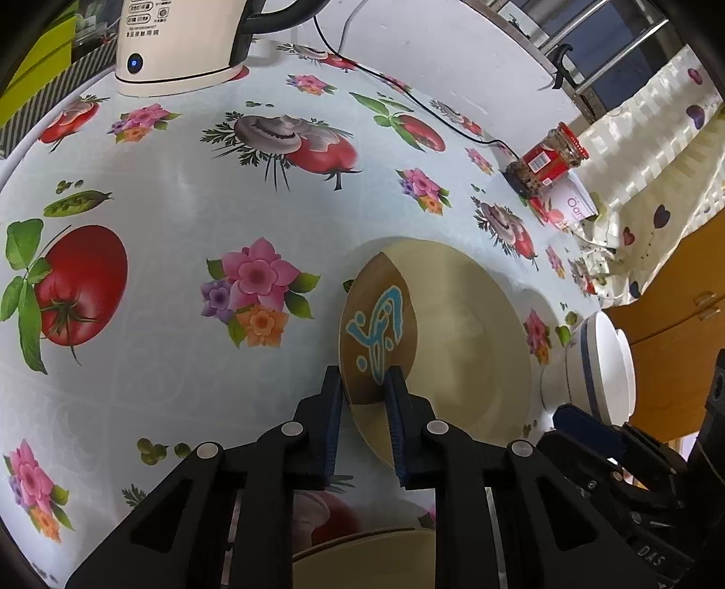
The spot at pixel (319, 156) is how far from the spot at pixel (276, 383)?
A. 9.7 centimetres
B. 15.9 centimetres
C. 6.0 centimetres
B
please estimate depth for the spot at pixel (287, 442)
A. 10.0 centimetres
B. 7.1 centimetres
B
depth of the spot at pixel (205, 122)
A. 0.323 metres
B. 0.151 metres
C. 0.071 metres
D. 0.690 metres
B
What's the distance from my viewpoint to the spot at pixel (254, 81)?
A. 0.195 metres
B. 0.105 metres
A
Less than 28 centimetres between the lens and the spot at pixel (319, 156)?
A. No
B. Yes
B
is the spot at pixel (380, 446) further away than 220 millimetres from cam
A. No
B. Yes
A
